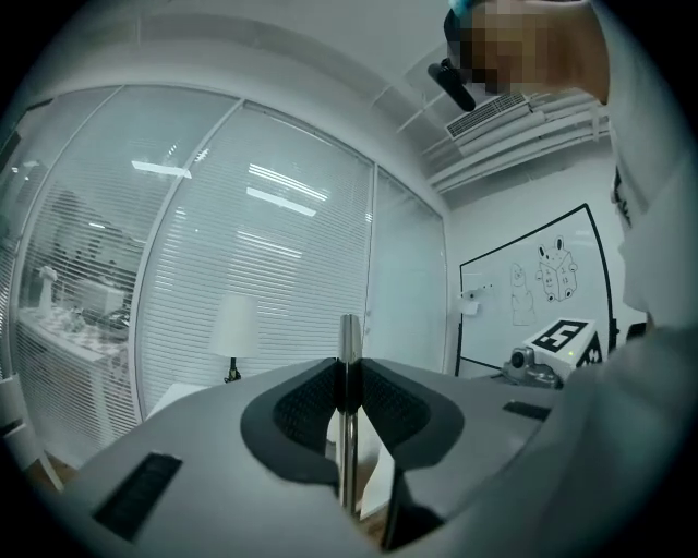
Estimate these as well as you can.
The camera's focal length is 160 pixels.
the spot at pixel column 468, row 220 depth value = 1.79 metres.
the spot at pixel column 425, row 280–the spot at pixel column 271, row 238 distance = 1.28 metres.
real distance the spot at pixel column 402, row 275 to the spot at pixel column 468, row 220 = 1.46 metres.
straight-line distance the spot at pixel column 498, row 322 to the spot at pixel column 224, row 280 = 1.75 metres.
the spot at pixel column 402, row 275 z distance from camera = 1.23 metres.
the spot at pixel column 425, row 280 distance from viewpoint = 1.41 metres.
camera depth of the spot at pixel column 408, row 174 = 1.54 metres.
